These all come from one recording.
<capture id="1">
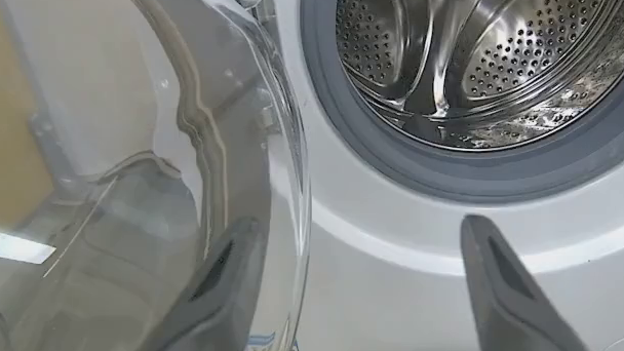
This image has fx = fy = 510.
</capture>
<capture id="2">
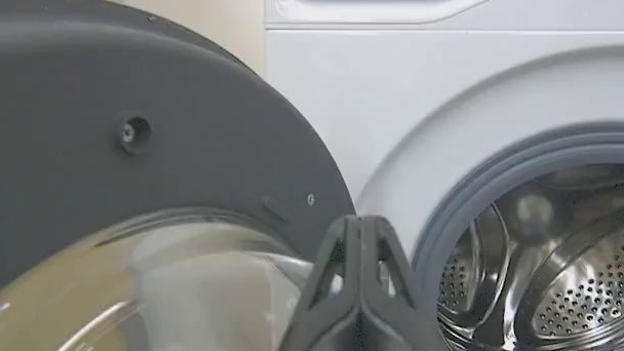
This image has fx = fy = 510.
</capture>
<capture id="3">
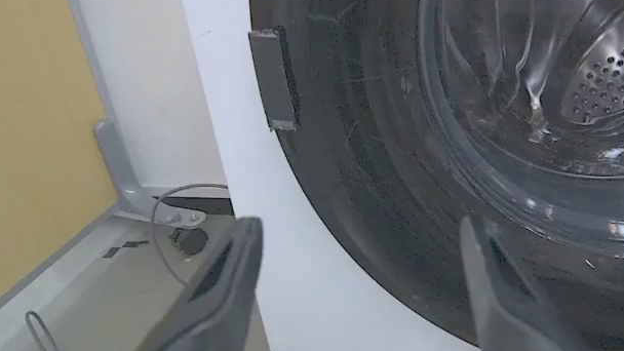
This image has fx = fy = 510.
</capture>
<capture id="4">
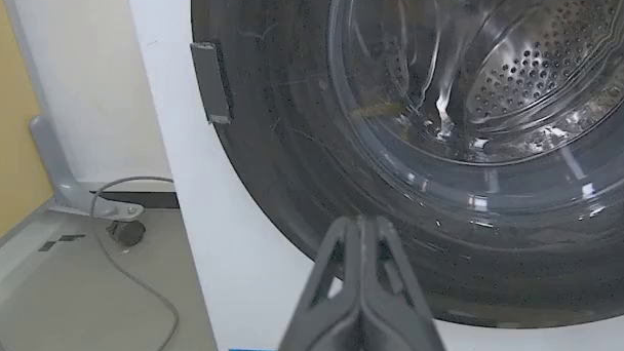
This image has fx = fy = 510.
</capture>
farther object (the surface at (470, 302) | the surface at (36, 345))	The surface at (36, 345)
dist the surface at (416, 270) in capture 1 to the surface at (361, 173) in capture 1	12.2 centimetres
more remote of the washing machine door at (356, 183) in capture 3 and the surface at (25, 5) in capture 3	The surface at (25, 5) in capture 3
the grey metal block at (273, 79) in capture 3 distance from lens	31.6 centimetres
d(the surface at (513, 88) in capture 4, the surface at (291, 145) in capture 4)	20.6 centimetres
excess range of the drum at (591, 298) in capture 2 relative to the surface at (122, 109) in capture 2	51.1 centimetres
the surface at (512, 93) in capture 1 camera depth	75.3 centimetres
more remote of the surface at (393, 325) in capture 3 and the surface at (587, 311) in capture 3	The surface at (393, 325) in capture 3
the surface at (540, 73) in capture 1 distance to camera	71.4 centimetres
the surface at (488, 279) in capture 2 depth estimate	80.6 centimetres
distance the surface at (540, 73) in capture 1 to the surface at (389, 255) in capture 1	39.8 centimetres
